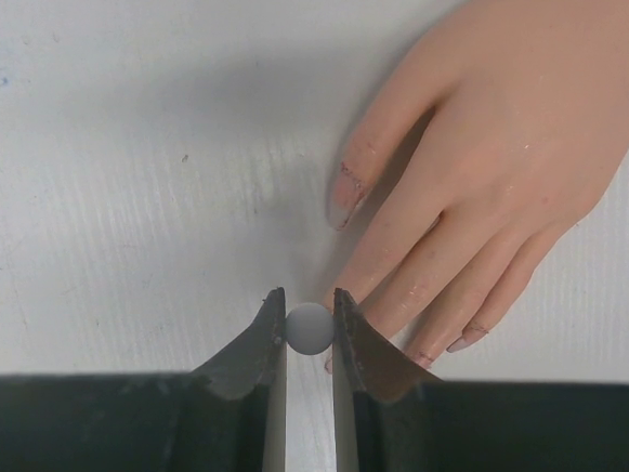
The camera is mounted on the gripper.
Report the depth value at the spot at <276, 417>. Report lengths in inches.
2.9 inches
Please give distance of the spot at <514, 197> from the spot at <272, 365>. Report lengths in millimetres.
103 millimetres
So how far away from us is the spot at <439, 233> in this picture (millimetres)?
149 millimetres
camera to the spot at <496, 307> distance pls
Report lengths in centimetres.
16.7 centimetres
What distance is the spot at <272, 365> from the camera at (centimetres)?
8.3 centimetres
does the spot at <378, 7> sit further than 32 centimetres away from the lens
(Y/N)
N
